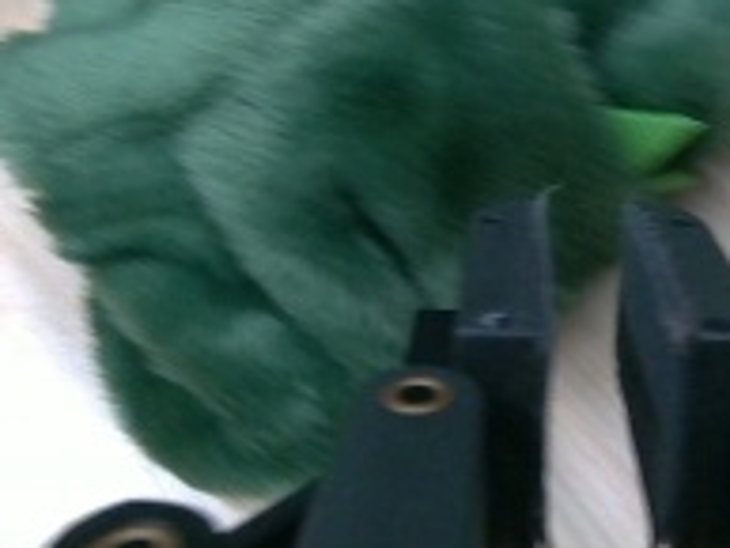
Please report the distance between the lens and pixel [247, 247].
Roughly 4.8 inches.

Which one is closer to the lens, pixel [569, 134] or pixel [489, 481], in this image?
Pixel [489, 481] is closer.

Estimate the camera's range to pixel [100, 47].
I'd estimate 5.1 inches.

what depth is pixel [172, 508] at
2.6 inches.

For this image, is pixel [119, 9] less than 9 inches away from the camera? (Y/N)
Y

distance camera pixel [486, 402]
2.9 inches from the camera.

